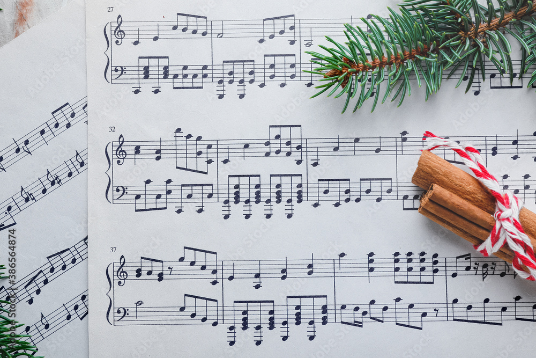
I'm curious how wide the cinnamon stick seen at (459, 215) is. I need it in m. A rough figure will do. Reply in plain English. The width of the cinnamon stick seen at (459, 215) is 0.01 metres.
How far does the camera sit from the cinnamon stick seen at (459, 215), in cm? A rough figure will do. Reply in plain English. Measured from the camera, the cinnamon stick seen at (459, 215) is 14 centimetres away.
